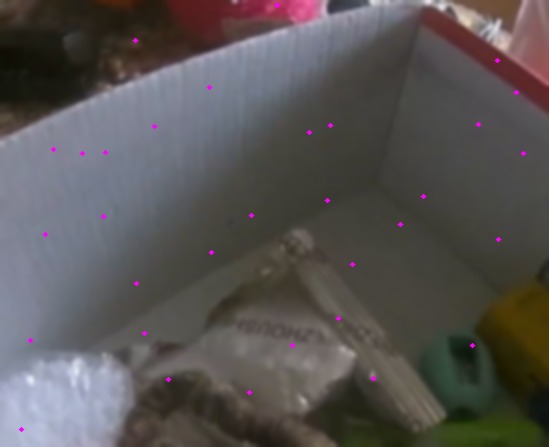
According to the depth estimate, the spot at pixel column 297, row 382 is 199 millimeters from the camera.
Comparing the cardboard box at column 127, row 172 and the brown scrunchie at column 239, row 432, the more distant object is the cardboard box.
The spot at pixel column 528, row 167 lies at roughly 249 millimeters from the camera.
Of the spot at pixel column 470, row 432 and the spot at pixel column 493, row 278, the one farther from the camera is the spot at pixel column 493, row 278.
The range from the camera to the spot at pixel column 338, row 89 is 261 millimeters.
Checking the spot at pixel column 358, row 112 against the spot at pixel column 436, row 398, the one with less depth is the spot at pixel column 436, row 398.
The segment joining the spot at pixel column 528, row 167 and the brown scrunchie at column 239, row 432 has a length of 162 millimeters.
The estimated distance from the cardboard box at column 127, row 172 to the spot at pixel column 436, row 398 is 145 millimeters.
